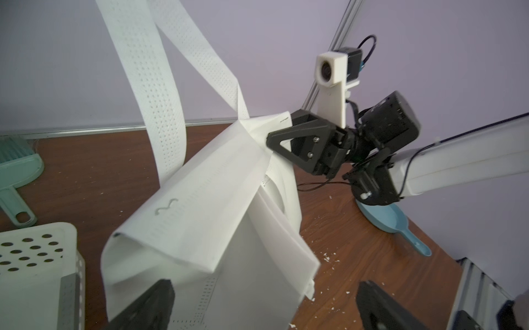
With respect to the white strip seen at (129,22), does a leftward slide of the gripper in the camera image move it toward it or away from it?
toward it
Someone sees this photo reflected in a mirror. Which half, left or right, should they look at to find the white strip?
right
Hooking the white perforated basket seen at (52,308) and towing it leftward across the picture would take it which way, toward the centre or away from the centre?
away from the centre
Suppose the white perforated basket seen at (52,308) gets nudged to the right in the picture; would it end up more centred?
yes
